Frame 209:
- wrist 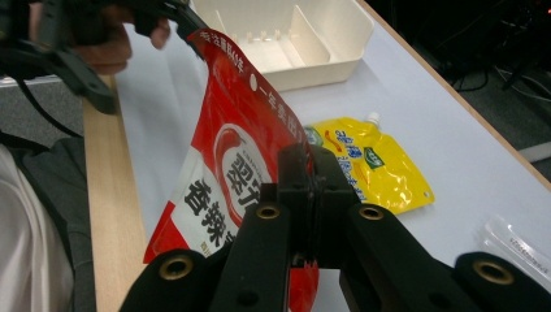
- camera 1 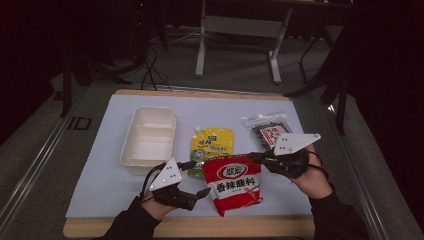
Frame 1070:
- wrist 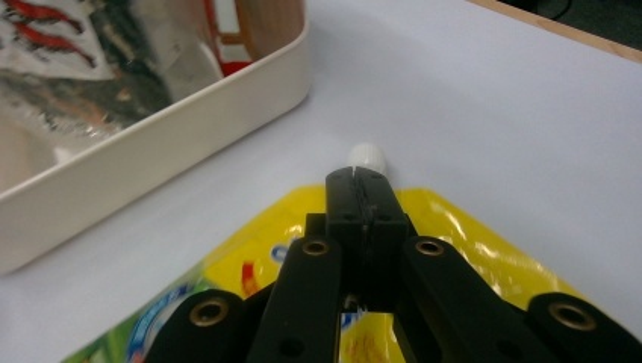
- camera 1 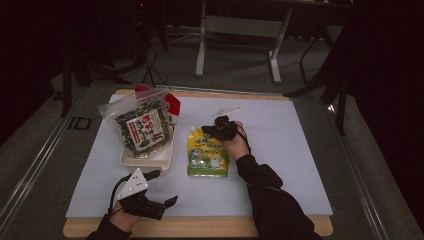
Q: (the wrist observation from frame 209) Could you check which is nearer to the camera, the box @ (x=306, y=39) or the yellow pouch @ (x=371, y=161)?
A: The yellow pouch is closer to the camera.
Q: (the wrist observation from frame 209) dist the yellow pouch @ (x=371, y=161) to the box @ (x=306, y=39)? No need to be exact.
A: About 22 cm apart.
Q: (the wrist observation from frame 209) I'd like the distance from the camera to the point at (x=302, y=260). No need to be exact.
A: Around 8 cm.
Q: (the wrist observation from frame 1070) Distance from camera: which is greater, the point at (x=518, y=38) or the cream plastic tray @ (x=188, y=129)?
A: The point at (x=518, y=38) is more distant.
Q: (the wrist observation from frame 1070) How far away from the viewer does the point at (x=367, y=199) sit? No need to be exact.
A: The camera is 8 cm from the point at (x=367, y=199).
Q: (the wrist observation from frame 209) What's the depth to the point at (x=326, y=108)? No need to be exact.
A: Roughly 41 cm from the viewpoint.
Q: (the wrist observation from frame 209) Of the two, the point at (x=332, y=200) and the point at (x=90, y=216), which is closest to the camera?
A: That would be the point at (x=332, y=200).
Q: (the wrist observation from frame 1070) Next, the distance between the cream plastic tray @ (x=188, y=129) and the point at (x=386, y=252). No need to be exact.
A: I get 13 cm.
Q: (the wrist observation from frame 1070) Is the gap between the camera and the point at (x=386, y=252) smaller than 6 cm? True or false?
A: false
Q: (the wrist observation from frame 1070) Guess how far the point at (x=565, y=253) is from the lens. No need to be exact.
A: I'd estimate 14 cm.
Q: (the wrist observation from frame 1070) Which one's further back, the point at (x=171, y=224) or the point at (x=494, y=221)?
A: Probably the point at (x=171, y=224).
